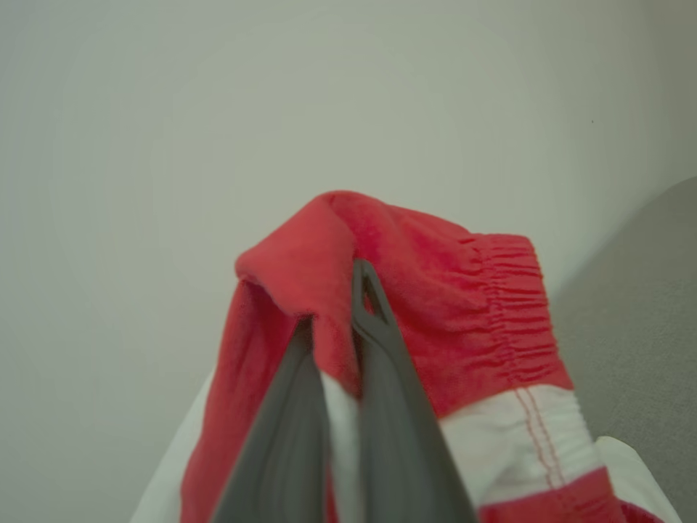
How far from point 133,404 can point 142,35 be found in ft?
1.091

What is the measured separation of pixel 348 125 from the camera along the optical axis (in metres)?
0.409

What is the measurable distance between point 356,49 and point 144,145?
0.822 feet

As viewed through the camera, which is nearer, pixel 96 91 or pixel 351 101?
pixel 96 91

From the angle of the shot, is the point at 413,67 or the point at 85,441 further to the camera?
the point at 413,67

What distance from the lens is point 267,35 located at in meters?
0.331

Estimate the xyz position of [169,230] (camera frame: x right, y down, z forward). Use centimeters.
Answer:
(-16.5, -2.9, 32.1)

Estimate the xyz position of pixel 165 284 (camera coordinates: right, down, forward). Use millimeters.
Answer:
(-172, 21, 329)

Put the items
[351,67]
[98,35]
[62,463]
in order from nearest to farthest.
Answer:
[98,35]
[62,463]
[351,67]

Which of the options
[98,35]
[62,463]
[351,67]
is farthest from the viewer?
[351,67]

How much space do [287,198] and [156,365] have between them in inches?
8.32

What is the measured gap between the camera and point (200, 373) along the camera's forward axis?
36.5 cm

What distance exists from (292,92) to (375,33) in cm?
14.3

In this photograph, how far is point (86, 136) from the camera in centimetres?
27.3

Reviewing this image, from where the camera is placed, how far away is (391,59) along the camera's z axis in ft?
1.429

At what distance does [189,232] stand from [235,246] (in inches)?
1.82

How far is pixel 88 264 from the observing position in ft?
0.957

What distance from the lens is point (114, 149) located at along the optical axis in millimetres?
285

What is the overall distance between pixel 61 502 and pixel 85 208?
28.2cm

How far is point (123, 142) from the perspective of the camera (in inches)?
11.35

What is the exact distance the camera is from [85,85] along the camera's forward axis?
10.45 inches

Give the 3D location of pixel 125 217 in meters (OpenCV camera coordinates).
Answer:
(-0.194, -0.039, 0.300)
